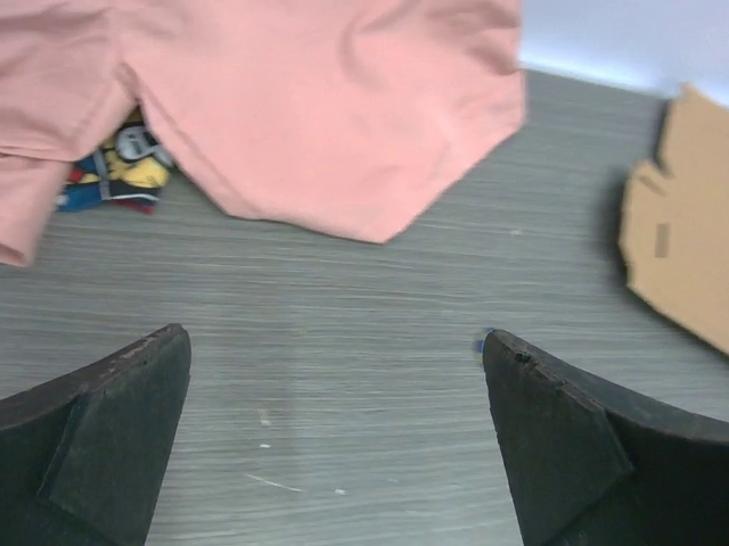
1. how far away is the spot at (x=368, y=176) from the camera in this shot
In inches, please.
About 15.4 inches from the camera.
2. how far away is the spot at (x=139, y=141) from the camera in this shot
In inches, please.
About 13.6 inches from the camera.
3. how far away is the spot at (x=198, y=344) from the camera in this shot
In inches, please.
About 12.5 inches from the camera.
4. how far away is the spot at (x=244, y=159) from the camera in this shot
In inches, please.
About 13.7 inches from the camera.
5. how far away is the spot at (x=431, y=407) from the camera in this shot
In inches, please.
About 13.8 inches from the camera.
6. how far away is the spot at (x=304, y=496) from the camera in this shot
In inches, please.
About 11.9 inches from the camera.
